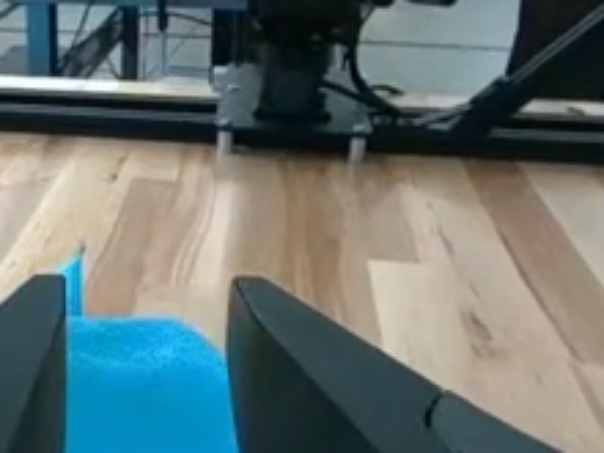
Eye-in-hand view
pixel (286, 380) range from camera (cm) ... 8.6
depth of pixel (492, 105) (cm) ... 76.8
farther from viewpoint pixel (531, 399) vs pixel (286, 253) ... pixel (286, 253)
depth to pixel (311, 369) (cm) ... 8.2
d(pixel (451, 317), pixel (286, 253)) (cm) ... 10.9
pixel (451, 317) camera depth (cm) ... 52.9
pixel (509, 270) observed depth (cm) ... 59.2
